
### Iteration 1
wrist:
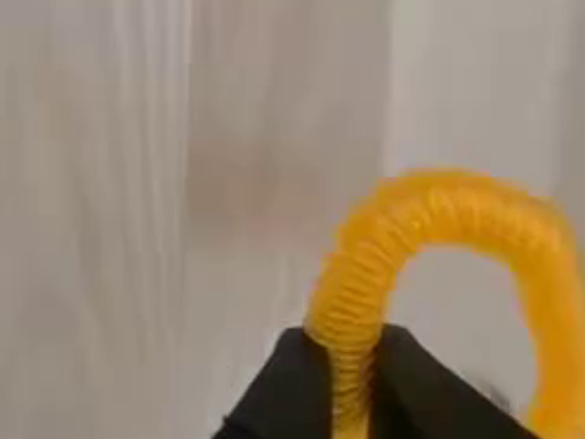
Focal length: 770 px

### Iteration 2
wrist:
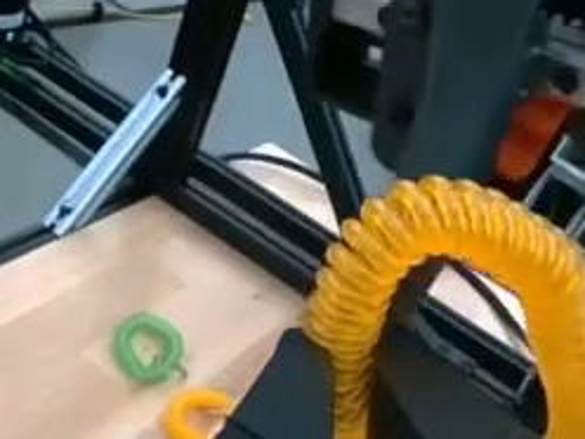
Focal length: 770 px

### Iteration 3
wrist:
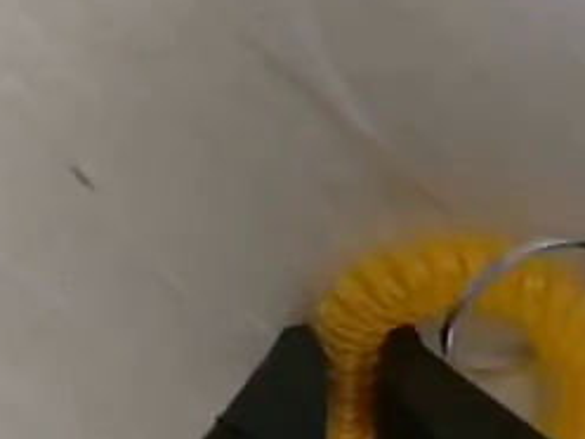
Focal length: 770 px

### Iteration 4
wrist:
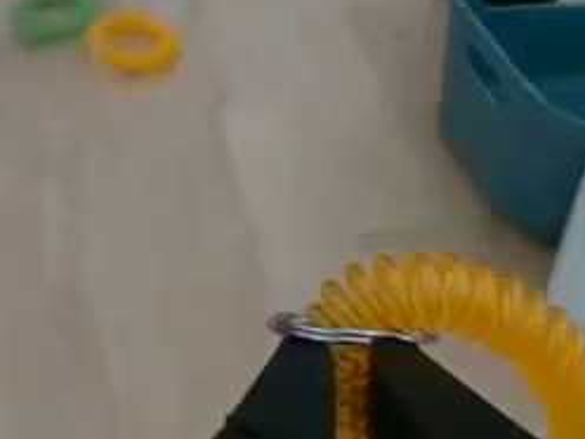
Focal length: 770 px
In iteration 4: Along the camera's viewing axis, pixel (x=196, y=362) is 12 inches out.
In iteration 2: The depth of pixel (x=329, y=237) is 25 inches.
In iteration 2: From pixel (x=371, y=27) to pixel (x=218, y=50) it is 16 inches.
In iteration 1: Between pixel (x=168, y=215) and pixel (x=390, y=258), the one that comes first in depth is pixel (x=390, y=258).
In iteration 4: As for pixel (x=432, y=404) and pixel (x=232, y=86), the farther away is pixel (x=232, y=86).
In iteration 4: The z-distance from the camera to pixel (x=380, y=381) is 3 inches.
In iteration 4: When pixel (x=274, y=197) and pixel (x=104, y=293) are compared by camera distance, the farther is pixel (x=274, y=197).
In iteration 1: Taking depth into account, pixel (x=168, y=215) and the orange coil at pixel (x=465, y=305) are 3 inches apart.
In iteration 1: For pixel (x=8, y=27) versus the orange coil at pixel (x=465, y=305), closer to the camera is pixel (x=8, y=27).
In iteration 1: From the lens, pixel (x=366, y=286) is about 4 inches away.
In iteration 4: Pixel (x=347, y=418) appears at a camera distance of 4 inches.
